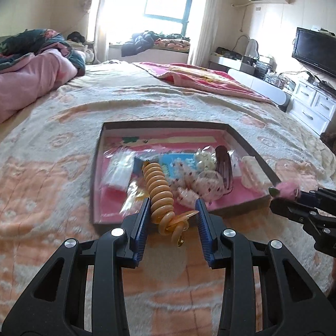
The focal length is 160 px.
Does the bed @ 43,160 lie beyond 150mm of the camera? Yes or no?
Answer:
Yes.
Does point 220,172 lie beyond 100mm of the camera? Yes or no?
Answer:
Yes.
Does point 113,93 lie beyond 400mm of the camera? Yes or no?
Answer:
Yes.
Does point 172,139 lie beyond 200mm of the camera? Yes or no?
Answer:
Yes.
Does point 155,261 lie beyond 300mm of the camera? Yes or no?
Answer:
No.
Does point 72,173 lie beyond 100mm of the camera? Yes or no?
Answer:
Yes.
